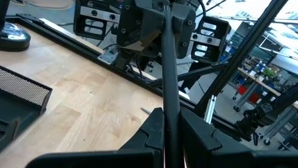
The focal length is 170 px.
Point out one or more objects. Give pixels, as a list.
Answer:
- pen (167,130)

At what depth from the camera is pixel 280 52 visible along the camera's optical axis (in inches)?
163.40

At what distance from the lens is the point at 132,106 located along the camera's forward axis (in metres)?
0.491

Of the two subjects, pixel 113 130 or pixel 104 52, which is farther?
pixel 104 52

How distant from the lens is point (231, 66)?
598 mm

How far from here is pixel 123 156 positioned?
35 millimetres

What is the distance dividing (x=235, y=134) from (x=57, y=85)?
678 millimetres

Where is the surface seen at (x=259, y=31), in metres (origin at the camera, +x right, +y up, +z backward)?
(0.366, 0.175, -0.550)

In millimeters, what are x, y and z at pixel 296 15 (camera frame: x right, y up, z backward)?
(2933, 1366, -3265)

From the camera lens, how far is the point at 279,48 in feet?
13.664

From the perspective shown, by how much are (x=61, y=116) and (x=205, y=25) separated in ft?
0.980

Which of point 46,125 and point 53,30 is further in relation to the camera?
point 53,30

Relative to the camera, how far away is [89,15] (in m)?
0.197

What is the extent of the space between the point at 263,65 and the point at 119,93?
4.878 meters

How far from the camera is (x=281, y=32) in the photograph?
4.058m

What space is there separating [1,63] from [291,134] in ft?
14.555

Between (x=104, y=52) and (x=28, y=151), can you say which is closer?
(x=28, y=151)

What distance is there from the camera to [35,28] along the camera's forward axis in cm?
57.7
